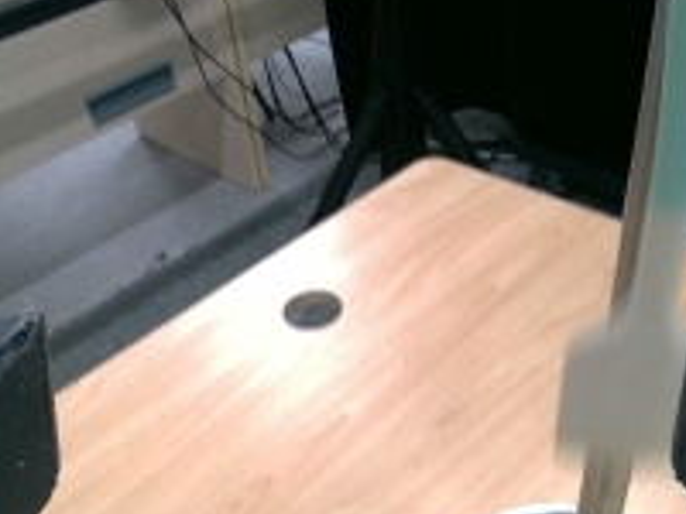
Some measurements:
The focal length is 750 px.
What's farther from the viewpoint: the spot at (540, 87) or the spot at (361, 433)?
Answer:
spot at (540, 87)
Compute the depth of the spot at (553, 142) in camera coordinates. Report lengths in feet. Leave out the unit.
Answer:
5.9
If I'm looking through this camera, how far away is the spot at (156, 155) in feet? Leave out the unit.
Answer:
6.9
